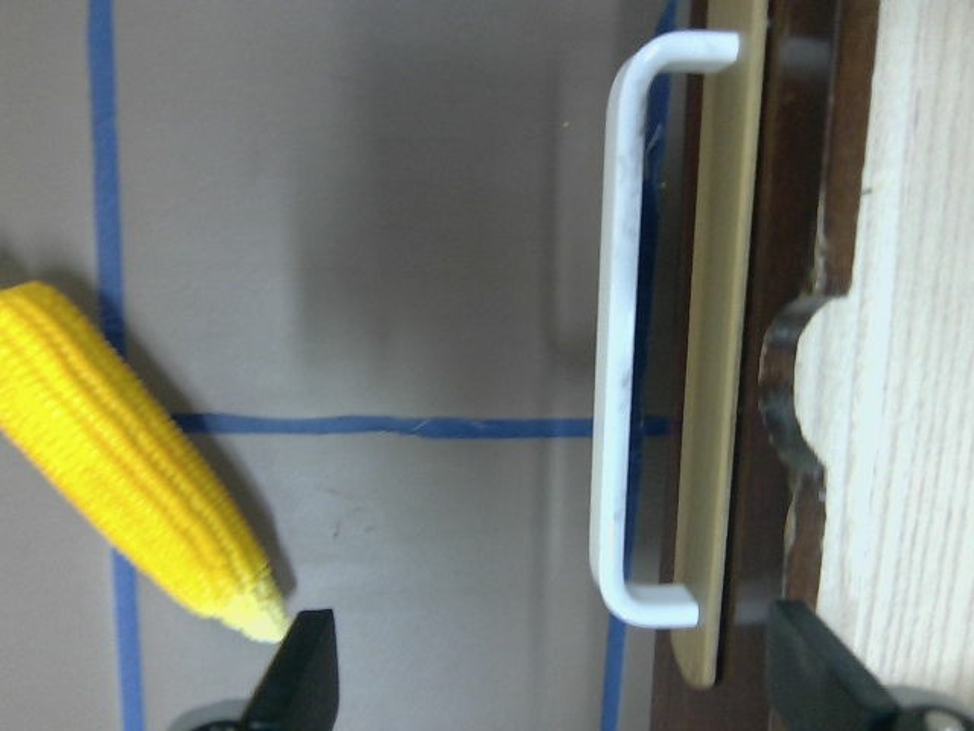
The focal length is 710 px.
Query: Must the jaws be moved left so they line up with the brass-coloured plate at (x=732, y=92)? Reply YES or NO.
Result: NO
Query: How much more must the gripper move forward for its fingers to be level with the white handle at (x=691, y=52) in millimeters?
Result: about 31 mm
Query: Figure out the distance from the fingertips to the corn at (x=82, y=418). Give it in millimeters.
Result: about 199 mm
Query: how far to strafe and how far to raise or lower to aim at the white handle at (x=691, y=52)
Give it in millimeters.
Result: right by 37 mm, up by 133 mm
Query: Gripper vs the brass-coloured plate at (x=732, y=92) in the camera picture: move up or move down to point straight at it?
Result: up
